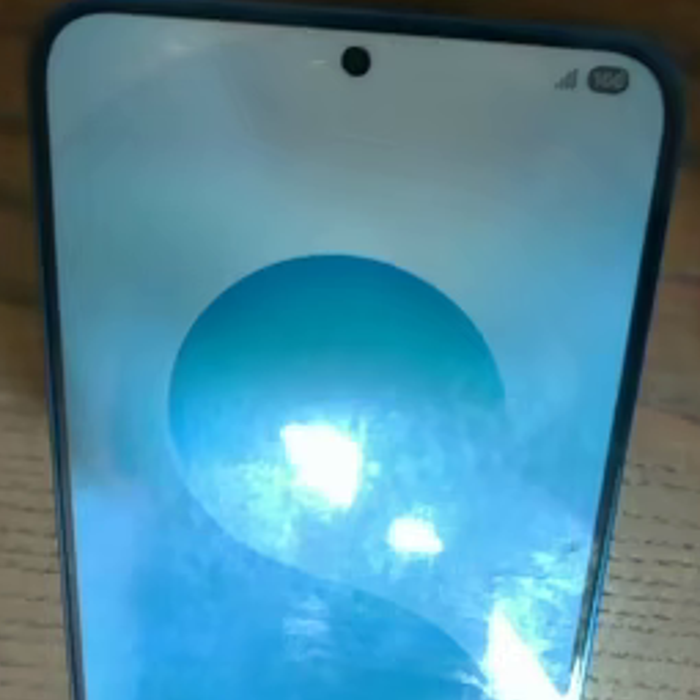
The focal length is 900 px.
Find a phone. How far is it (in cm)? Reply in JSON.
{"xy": [355, 188], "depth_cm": 10.5}
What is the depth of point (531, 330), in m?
0.111
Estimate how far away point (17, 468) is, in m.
0.128
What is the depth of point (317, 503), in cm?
12.0
